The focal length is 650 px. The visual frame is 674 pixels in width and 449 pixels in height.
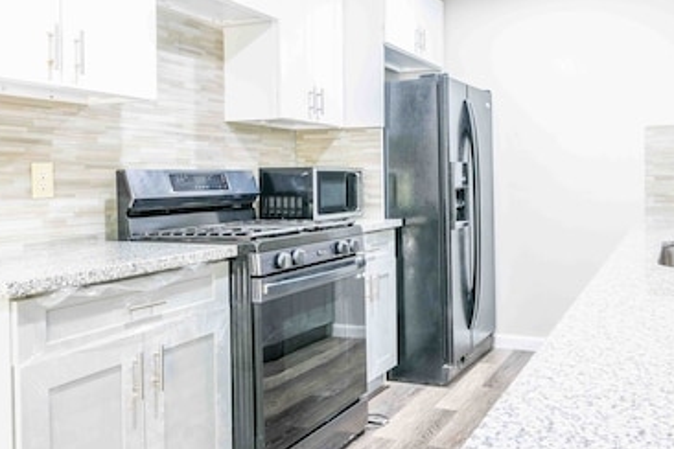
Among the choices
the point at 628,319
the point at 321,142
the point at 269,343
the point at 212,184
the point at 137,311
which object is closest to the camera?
the point at 628,319

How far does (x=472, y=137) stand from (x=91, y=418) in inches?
102

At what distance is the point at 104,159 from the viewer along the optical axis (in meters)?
2.57

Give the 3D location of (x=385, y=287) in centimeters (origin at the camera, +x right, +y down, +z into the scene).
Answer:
(27, 33, 345)

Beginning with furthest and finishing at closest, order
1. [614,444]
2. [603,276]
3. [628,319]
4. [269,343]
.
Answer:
[269,343] → [603,276] → [628,319] → [614,444]

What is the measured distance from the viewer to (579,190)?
390cm

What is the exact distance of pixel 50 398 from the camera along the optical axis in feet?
5.51

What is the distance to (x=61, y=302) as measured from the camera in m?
1.69

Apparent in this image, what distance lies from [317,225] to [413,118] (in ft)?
3.56

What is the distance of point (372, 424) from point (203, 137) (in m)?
1.52

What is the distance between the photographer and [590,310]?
1100mm

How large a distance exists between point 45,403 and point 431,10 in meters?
3.19

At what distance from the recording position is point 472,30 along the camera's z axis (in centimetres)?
417

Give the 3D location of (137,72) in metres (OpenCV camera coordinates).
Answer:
(-0.65, -0.51, 2.22)

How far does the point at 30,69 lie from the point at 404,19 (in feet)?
7.33

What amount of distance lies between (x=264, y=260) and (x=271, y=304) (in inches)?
6.4

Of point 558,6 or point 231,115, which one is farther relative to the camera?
point 558,6

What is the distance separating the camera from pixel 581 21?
12.6 feet

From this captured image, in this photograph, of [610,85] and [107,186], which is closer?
[107,186]

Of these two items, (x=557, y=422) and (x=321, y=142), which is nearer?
(x=557, y=422)

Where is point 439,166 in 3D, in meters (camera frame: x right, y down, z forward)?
(0.55, -0.31, 3.45)

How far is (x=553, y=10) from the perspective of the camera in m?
3.91

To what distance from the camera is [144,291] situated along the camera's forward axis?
6.33 feet
